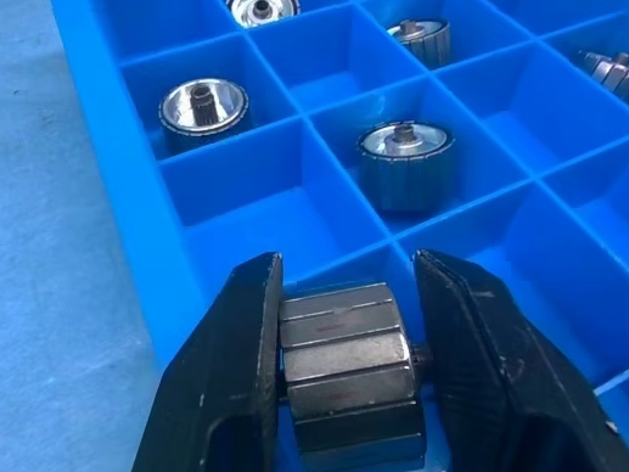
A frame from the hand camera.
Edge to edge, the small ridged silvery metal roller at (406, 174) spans 31 millimeters.
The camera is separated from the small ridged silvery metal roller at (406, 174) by 156 millimeters.
